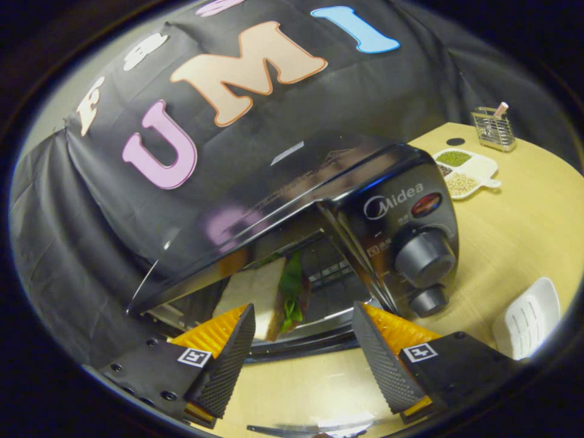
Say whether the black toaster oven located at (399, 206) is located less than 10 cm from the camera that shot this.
Yes.

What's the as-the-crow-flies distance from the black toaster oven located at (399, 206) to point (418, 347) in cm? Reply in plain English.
The black toaster oven located at (399, 206) and point (418, 347) sit about 7.6 cm from each other.

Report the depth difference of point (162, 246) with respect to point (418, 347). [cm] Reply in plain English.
Seen from the camera, point (162, 246) lies further off than point (418, 347) by about 63.5 cm.

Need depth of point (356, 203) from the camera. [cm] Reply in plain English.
Along the camera's viewing axis, point (356, 203) is 7.9 cm out.

